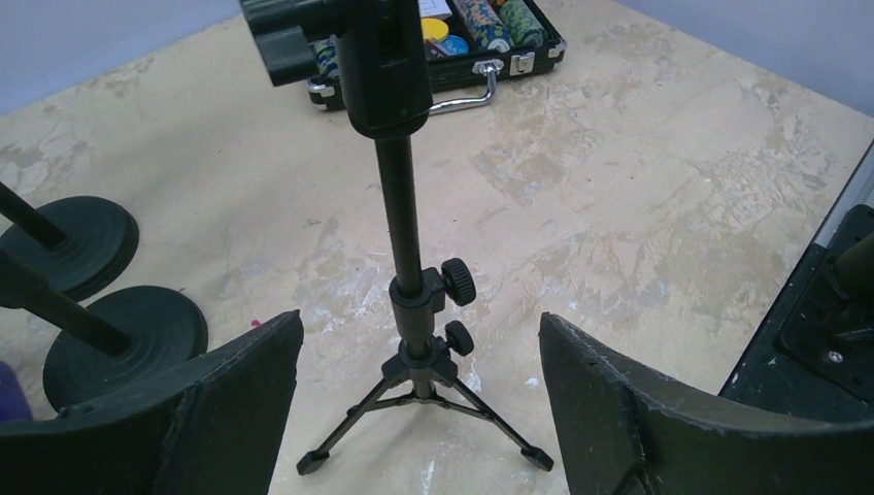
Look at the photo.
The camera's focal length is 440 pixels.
1. How far should the hand move laterally to line up with the tripod stand at (374, 26)?
Left: 0.8 cm.
2. The tripod stand at (374, 26): still ahead of the fingertips after they advance 7 cm in the direction they face? Write 1 for yes and 0 for no.
0
